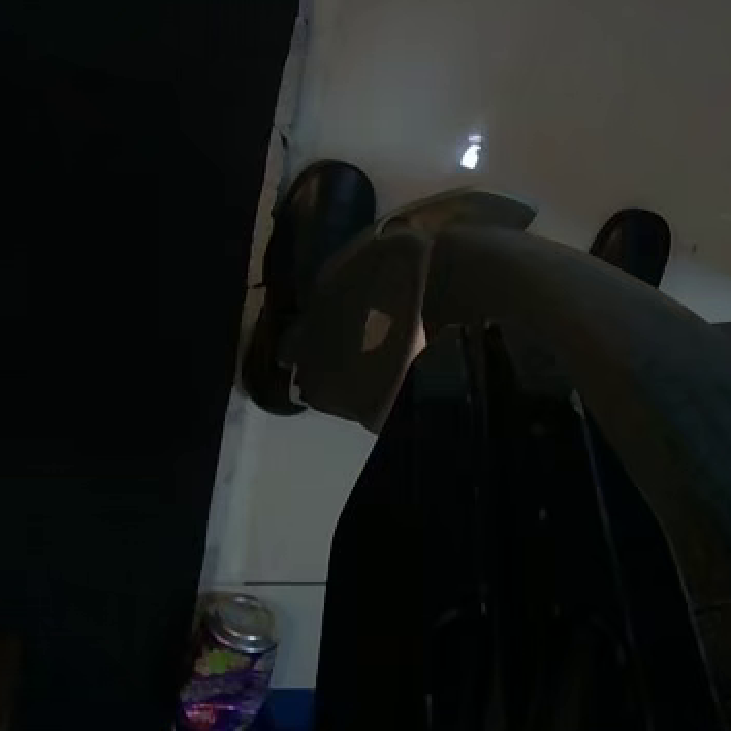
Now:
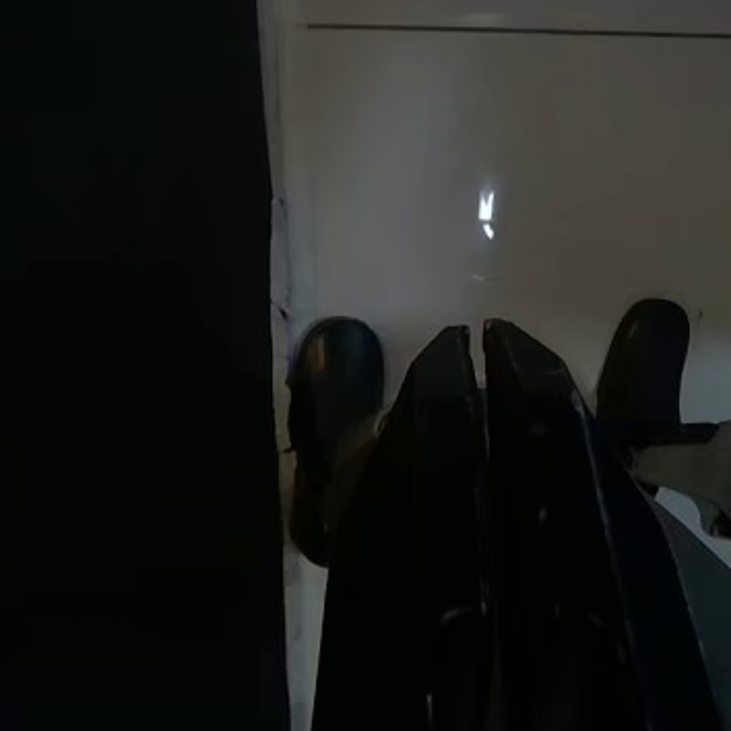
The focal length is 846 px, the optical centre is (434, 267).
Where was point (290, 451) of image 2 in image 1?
[260, 286]
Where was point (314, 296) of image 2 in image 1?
[317, 133]
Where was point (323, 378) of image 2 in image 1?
[310, 216]
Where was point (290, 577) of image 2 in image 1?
[232, 418]
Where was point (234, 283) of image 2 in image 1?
[239, 97]
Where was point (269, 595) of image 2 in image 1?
[207, 428]
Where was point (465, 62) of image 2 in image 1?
out of view
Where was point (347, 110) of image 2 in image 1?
out of view
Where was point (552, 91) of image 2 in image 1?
out of view
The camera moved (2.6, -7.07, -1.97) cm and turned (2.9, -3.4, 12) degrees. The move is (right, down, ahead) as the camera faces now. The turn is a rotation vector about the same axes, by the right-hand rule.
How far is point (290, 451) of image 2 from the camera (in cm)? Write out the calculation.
In image 1: (260, 286)
Lens distortion: small
Without the rotation = (260, 286) rotated by (-2.9, 3.4, -12) degrees = (323, 359)
Parallax in y = 359 - 451 = -92 px
Pixels from centre = 359 - 267 = 92 px
Depth = (focal length * move down - pixels from centre * move ahead) / parallax = (846 * (-7.07) - 92 * (-1.97)) / (-92) = (-5981.22 - (-181.24)) / (-92) = -5799.98 / (-92) = 63.0 cm
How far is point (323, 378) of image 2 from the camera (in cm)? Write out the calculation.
In image 1: (310, 216)
Lens distortion: small
Without the rotation = (310, 216) rotated by (-2.9, 3.4, -12) degrees = (357, 280)
Parallax in y = 280 - 378 = -98 px
Pixels from centre = 280 - 267 = 13 px
Depth = (focal length * move down - pixels from centre * move ahead) / parallax = (846 * (-7.07) - 13 * (-1.97)) / (-98) = (-5981.22 - (-25.61)) / (-98) = -5955.61 / (-98) = 60.8 cm
